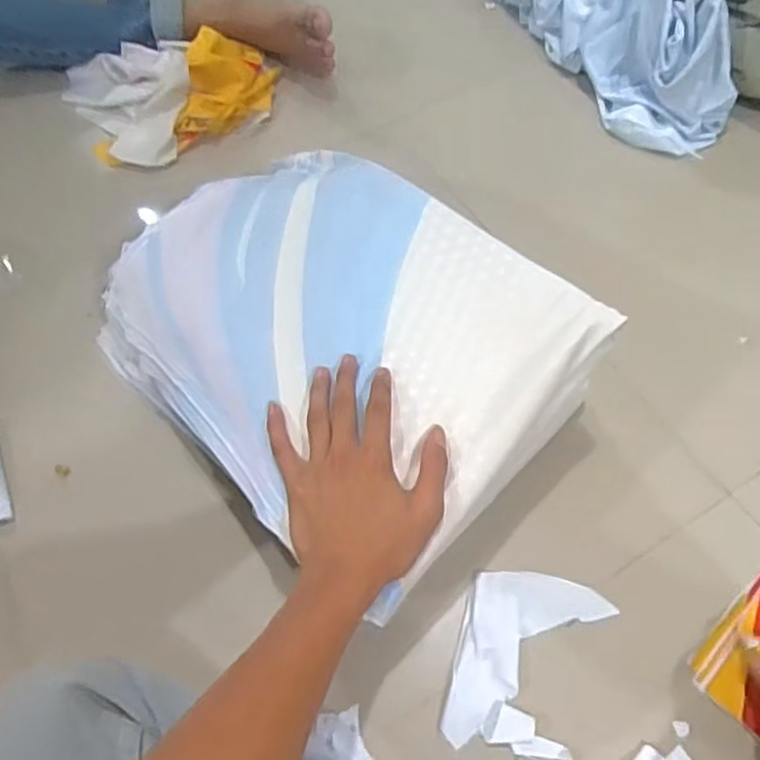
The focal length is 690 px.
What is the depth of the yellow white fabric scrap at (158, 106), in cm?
90.6
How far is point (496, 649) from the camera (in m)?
0.571
